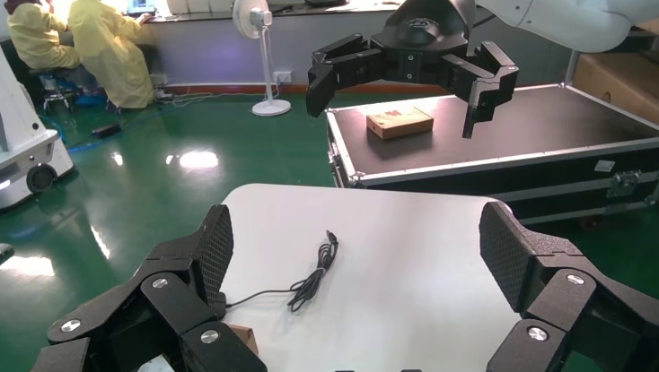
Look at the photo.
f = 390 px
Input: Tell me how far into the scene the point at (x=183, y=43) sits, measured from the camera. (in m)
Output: 3.49 metres.
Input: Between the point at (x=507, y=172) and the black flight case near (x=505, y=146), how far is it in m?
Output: 0.14 metres.
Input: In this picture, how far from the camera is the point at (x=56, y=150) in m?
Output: 2.38 metres.
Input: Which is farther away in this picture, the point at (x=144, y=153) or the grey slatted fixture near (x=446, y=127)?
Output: Not in frame.
